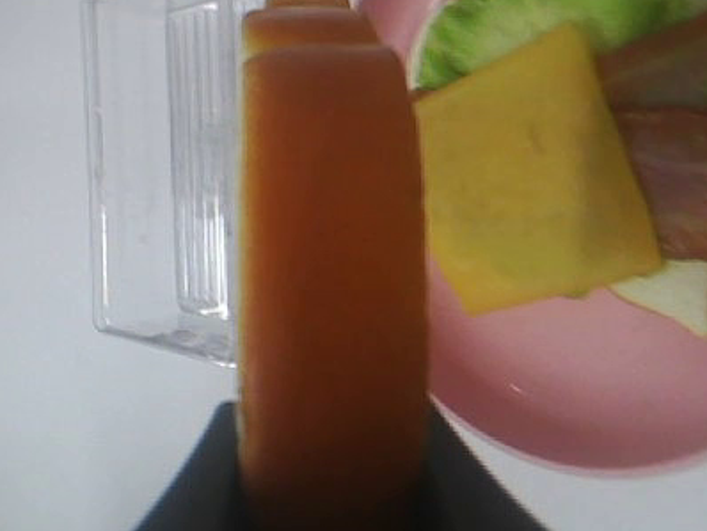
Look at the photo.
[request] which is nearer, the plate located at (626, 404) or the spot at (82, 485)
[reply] plate located at (626, 404)
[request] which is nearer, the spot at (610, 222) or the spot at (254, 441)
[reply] spot at (254, 441)
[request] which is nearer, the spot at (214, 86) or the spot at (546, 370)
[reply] spot at (546, 370)
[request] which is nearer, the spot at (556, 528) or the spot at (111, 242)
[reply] spot at (556, 528)
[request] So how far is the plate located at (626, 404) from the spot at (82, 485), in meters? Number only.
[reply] 0.437
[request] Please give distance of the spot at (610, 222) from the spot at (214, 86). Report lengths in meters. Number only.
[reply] 0.270
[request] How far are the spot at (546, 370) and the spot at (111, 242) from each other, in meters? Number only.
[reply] 0.293
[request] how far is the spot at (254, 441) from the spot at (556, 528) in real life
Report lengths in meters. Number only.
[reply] 0.277
